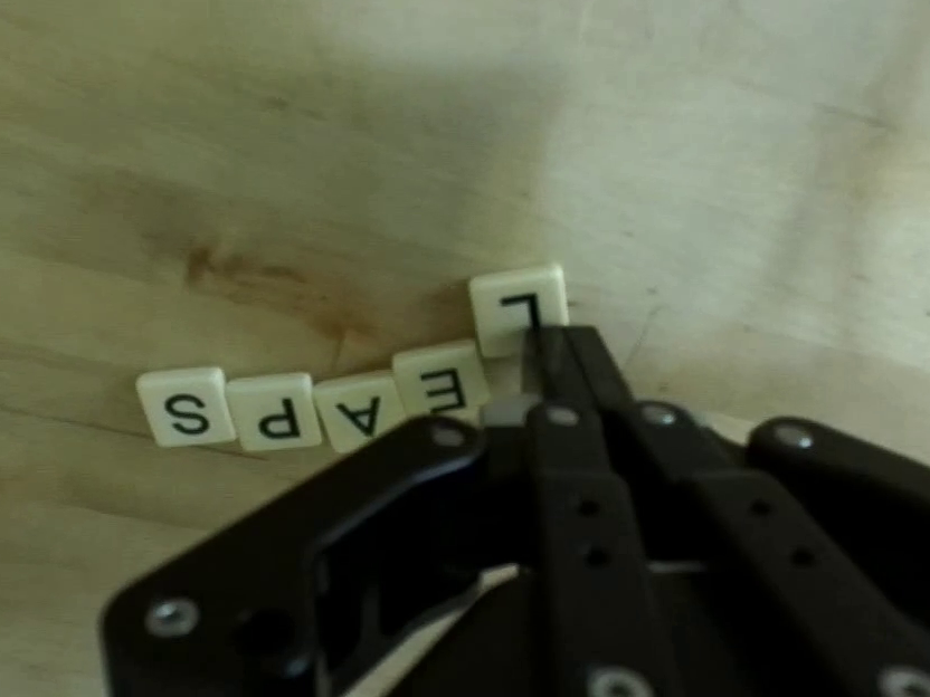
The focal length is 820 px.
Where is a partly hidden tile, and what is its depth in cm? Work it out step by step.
Position in the image: (361, 404)
Endpoints: (320, 422), (400, 395)
Span in pixels = sqrt((400 - 320)**2 + (422 - 395)**2) = 84 px
Physical span ~ 1.9 cm
Distance = focal length * physical span / span in pixels = 820 * 1.9 / 84 = 18.5 cm
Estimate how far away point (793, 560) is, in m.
0.09
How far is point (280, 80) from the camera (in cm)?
14.4
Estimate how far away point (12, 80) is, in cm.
14.4
